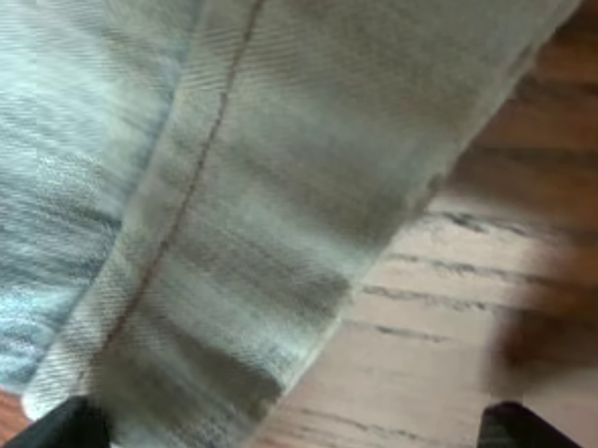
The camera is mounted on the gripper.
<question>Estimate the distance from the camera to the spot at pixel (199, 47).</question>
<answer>7.5 cm</answer>
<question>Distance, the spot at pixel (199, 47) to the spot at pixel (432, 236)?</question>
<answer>4.0 cm</answer>
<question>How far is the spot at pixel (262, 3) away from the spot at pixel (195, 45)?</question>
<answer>1.0 cm</answer>
